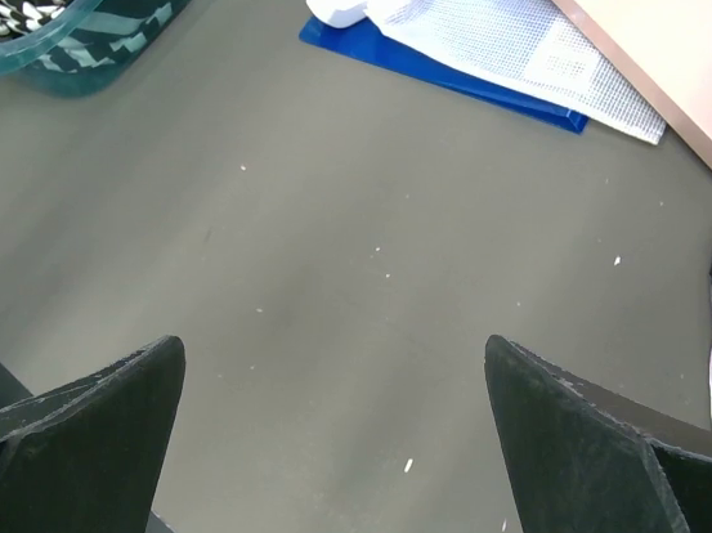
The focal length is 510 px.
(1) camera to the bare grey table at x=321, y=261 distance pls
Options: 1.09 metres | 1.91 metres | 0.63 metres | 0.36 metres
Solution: 0.36 metres
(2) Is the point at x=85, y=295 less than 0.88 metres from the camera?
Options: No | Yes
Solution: Yes
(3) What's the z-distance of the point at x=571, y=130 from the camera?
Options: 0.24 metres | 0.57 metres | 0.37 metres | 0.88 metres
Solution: 0.37 metres
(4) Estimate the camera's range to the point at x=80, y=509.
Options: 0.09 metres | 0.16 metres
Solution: 0.09 metres
